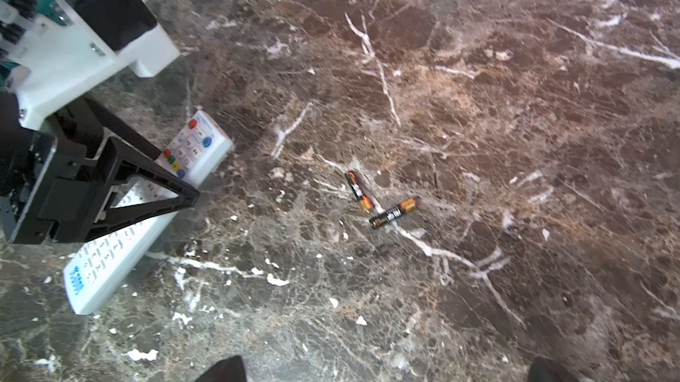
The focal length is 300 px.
**From the jaws, how far left or right is the battery @ (406, 206)?**
Right by 0.023 m

**From the jaws, how far left or right is the remote @ (97, 268)?**
Left by 0.241 m

**how far till the fingertips are even with the battery @ (406, 206)**
0.175 m

